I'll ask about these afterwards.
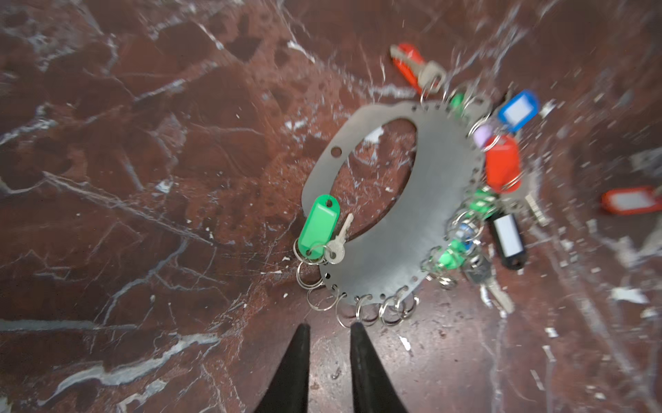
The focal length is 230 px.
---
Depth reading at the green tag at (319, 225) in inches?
6.9
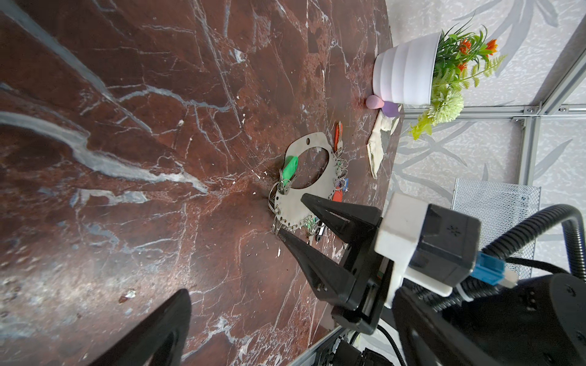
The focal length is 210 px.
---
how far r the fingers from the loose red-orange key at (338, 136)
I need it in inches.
12.1
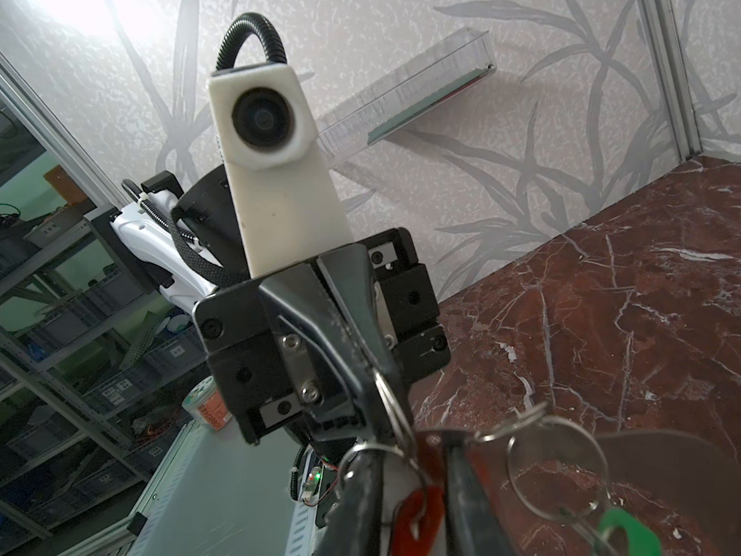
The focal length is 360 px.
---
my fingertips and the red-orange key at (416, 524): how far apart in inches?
0.5
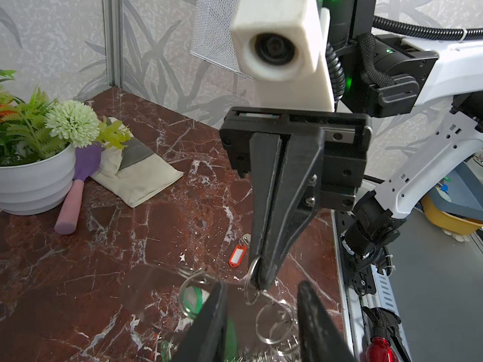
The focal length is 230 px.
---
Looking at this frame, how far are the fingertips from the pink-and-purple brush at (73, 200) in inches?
17.0
